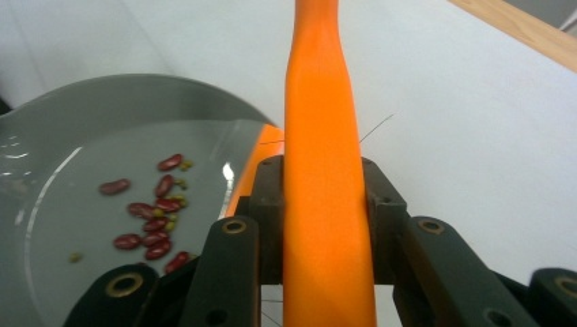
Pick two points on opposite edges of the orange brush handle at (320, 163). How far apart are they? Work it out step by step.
Real size ≈ 2.3 cm
Opposite edges: (285, 163), (361, 163)
Size in the image = 361 - 285 = 76 px
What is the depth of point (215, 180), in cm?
19.7
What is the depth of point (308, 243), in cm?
7.6
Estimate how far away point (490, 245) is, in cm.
18.0
